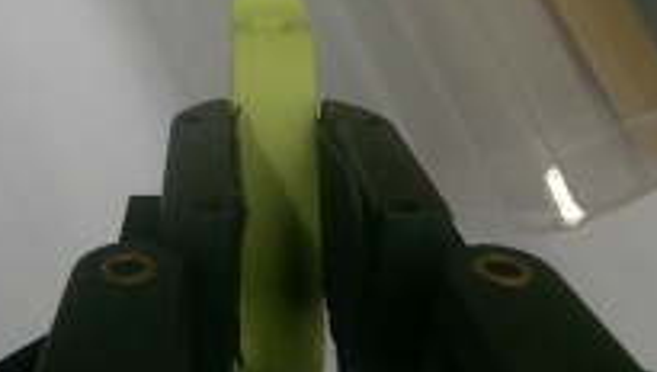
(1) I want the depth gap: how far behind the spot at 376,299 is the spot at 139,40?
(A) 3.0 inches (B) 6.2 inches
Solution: B
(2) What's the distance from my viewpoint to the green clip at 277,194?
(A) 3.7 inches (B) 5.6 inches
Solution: A
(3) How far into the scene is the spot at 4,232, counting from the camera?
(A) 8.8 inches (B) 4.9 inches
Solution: A
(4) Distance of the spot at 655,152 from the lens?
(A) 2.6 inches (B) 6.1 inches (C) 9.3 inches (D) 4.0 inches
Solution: C
